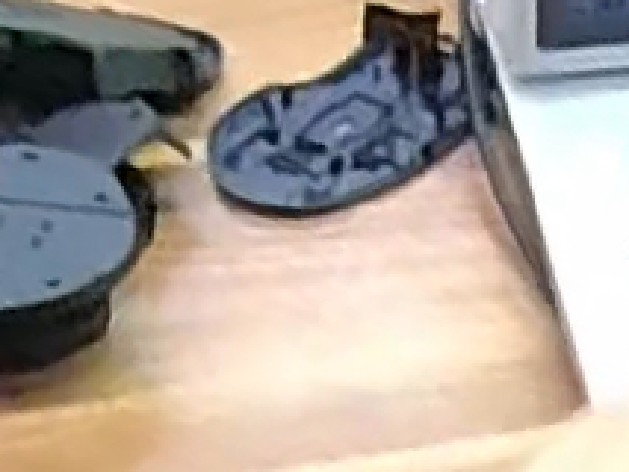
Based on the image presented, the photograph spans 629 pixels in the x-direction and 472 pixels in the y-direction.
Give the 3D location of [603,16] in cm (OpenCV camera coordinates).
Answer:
(9.4, -7.1, 55.2)

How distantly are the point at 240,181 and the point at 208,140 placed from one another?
0.99 inches

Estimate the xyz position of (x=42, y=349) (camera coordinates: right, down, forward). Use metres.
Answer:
(-0.080, 0.034, 0.513)

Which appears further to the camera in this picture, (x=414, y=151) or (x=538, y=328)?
(x=414, y=151)

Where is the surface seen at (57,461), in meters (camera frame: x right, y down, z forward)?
(-0.072, 0.063, 0.482)

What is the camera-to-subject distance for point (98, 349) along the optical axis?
51.7cm

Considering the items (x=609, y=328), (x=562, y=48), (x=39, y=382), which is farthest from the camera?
(x=562, y=48)

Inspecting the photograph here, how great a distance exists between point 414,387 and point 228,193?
11.7 centimetres

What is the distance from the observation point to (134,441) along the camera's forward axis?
0.49 metres

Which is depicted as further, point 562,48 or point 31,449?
point 562,48

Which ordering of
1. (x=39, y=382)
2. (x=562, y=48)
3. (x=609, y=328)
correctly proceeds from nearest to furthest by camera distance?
(x=609, y=328) → (x=39, y=382) → (x=562, y=48)

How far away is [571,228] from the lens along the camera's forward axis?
1.655 feet

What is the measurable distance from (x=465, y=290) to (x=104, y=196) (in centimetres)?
11.2

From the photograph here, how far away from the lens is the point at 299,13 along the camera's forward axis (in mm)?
701

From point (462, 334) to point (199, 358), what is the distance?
0.256 ft

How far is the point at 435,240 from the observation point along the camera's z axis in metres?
0.54

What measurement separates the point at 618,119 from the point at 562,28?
0.04m

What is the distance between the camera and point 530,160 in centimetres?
53.7

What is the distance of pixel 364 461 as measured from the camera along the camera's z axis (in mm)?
472

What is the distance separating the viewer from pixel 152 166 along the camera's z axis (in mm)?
579

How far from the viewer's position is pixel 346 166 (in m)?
0.58

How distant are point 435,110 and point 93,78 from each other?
11.8 centimetres

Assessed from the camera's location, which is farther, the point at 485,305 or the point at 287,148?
the point at 287,148
